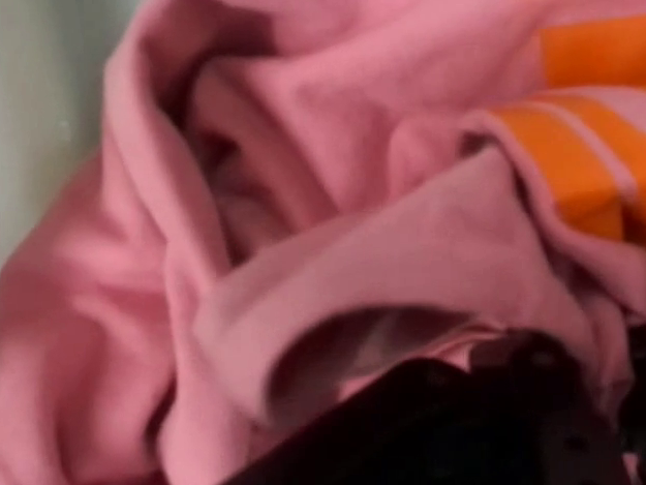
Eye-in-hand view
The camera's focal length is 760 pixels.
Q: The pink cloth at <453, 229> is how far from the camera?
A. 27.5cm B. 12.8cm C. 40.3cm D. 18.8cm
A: B
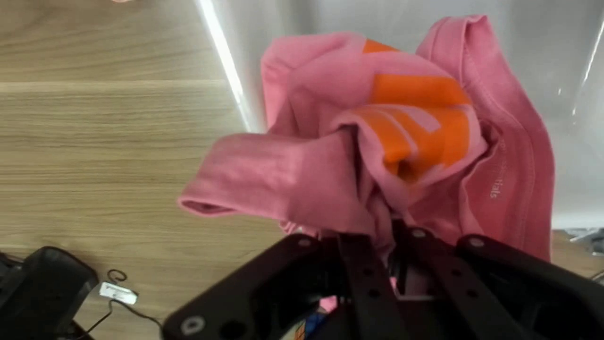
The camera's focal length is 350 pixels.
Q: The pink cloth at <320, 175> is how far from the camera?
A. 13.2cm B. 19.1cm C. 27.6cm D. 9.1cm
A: A
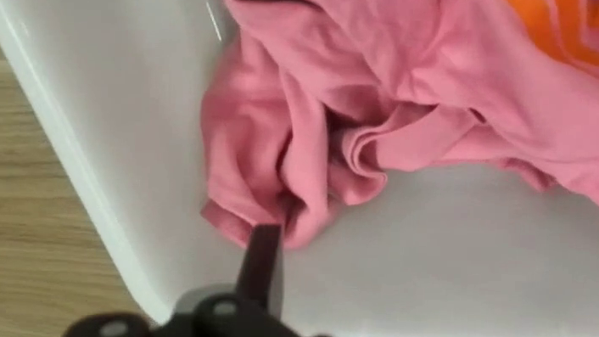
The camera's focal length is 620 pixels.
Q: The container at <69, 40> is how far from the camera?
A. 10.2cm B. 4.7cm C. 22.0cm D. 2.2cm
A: C
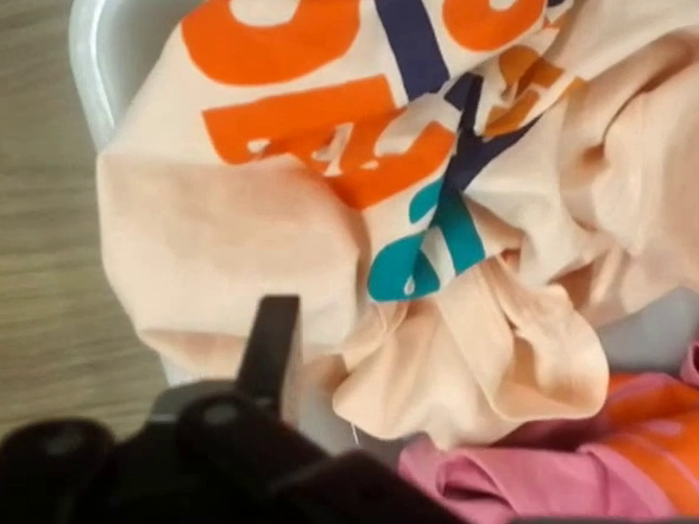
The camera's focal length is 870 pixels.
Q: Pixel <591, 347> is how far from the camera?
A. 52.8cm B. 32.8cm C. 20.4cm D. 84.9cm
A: B
